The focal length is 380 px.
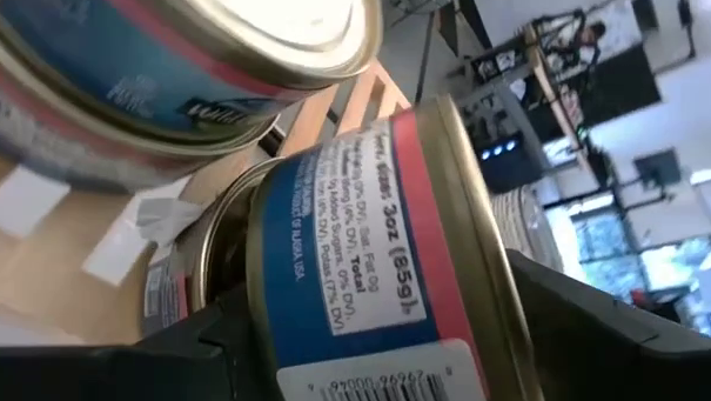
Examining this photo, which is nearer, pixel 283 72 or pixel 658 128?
pixel 283 72

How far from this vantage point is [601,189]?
9.653 ft

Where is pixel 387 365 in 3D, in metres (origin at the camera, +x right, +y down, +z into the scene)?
(0.006, 0.029, 0.066)

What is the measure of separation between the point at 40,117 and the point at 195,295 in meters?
0.053

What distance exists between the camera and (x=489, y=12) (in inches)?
113.50

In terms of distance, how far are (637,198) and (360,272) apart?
3.517m

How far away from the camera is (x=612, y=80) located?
2505 mm

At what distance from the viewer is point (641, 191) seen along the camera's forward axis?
9.242ft

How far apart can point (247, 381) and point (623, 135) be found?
10.966ft

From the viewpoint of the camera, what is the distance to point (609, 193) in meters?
2.920

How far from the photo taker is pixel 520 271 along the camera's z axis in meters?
0.088

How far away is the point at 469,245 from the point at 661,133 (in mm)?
3355

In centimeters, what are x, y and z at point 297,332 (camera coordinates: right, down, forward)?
(-1.0, 2.4, 6.9)

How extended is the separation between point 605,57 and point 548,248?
2864 millimetres

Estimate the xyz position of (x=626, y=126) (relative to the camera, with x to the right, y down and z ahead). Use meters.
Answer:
(1.959, -0.534, 2.677)

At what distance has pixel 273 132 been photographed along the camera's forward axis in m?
0.191

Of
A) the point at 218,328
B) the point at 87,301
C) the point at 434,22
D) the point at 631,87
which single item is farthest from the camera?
the point at 434,22

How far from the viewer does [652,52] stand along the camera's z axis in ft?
7.926

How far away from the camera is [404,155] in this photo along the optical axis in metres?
0.074

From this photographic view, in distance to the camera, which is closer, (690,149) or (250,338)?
(250,338)

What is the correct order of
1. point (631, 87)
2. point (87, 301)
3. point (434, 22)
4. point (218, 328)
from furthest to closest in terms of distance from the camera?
point (434, 22) → point (631, 87) → point (87, 301) → point (218, 328)

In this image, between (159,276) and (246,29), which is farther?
(159,276)

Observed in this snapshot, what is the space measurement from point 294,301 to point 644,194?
138.54 inches
